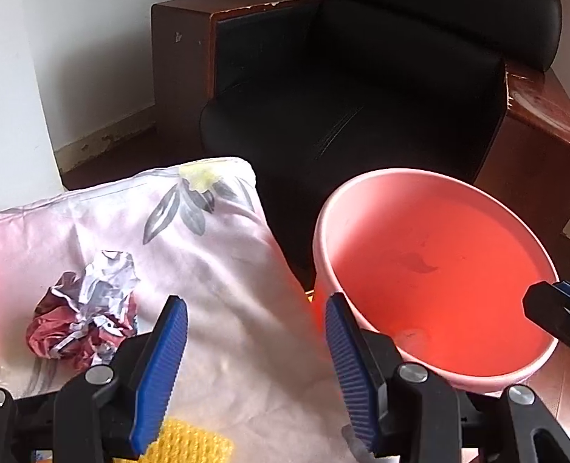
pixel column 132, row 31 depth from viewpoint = 1022mm.
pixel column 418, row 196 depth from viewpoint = 364mm.
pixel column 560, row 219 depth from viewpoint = 481mm.
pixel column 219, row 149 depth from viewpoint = 745mm.
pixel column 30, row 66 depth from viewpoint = 612mm.
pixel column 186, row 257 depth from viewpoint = 285mm.
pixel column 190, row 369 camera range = 226mm.
